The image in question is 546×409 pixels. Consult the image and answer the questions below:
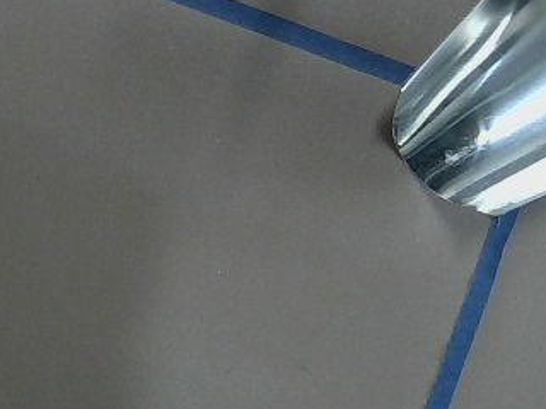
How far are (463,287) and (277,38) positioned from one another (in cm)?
13.8

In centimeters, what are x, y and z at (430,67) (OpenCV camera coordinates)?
(6.6, -5.8, 33.3)

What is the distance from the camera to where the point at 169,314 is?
0.35m

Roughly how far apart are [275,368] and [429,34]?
0.16 m

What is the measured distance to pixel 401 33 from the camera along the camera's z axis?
35.1 cm

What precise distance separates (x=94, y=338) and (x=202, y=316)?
0.158ft

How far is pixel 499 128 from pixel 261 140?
10.1 centimetres

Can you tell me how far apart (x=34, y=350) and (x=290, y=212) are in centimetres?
12.8

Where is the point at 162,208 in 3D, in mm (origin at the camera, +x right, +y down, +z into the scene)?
(-49, 2, 347)

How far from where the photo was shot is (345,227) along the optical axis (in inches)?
13.95

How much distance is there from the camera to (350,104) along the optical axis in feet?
1.15

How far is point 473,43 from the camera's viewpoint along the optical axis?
33.0 centimetres

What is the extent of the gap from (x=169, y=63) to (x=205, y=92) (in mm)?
20

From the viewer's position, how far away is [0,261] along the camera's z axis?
343 millimetres

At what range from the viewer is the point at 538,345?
0.36m

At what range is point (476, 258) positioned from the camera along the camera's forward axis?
14.17 inches

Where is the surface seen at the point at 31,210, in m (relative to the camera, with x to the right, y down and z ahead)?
(-0.106, 0.003, 0.343)

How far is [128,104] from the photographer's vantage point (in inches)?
13.51
